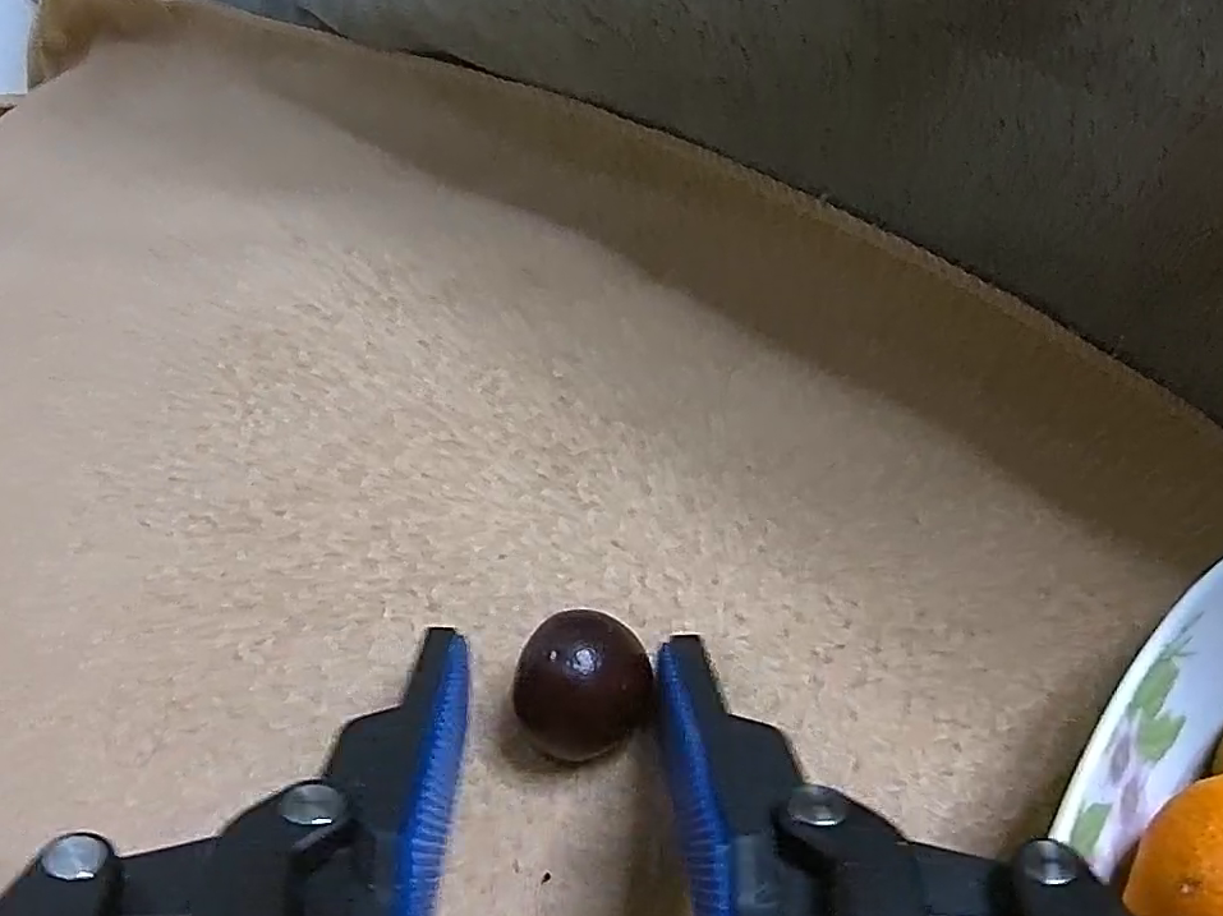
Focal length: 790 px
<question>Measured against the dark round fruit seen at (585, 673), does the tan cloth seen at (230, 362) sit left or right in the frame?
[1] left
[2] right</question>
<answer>1</answer>
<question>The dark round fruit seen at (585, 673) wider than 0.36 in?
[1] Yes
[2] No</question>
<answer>1</answer>
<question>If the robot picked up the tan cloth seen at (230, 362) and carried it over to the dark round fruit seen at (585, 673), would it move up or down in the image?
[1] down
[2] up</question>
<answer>1</answer>
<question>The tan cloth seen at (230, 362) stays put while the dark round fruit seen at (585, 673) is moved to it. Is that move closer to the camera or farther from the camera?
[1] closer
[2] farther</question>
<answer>2</answer>
